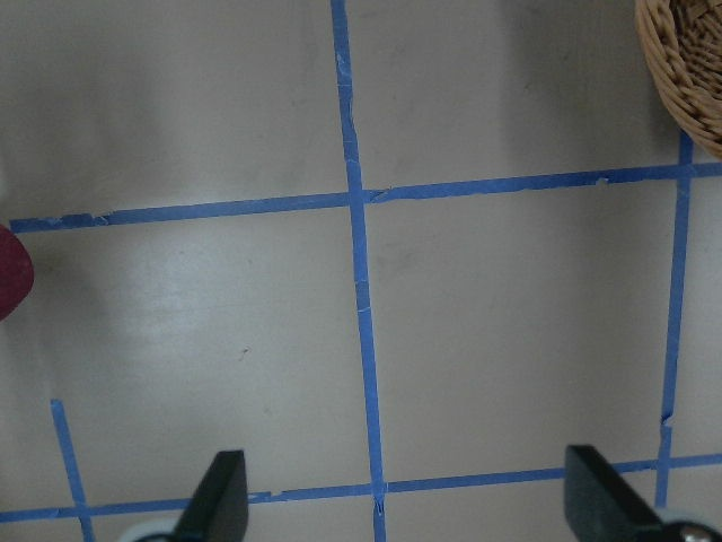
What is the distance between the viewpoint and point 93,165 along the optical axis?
362 mm

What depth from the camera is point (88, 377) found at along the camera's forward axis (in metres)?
0.400

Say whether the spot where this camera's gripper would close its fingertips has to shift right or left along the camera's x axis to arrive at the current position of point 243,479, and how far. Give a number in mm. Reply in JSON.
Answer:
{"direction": "left", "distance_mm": 45}

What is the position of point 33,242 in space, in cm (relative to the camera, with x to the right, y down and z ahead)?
(-24.1, -1.8, 37.4)

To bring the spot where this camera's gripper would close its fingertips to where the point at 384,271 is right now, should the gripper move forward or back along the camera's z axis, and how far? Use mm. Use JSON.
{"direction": "forward", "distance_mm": 226}

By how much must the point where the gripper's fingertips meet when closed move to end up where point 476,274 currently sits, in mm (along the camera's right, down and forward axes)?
(70, -54, 228)

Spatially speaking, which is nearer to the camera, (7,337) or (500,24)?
(500,24)

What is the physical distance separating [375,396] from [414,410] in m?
0.034

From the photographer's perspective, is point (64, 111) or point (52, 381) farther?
point (52, 381)

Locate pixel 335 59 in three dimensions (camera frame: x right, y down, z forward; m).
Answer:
(-0.022, -0.140, 0.350)

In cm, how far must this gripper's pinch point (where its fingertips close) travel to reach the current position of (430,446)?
27.8

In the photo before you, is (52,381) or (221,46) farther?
(52,381)

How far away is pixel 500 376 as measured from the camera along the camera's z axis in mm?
408

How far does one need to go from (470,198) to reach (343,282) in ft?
0.365

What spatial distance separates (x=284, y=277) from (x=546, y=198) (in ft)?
0.651

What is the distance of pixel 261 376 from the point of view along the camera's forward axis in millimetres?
403

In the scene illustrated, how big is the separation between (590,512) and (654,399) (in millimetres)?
340

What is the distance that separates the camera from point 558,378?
0.410 meters

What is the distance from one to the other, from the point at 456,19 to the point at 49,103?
0.919ft

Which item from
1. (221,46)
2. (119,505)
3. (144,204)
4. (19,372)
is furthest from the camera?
(119,505)

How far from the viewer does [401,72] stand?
353 mm

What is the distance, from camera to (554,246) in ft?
1.261

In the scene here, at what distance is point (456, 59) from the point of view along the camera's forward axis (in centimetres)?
35.2

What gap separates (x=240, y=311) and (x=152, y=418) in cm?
11.5

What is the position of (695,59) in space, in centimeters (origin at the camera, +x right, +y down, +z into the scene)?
(21.9, -13.9, 34.6)

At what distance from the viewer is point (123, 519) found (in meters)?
0.432

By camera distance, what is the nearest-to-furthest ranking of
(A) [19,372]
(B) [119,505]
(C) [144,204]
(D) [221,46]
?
(D) [221,46]
(C) [144,204]
(A) [19,372]
(B) [119,505]
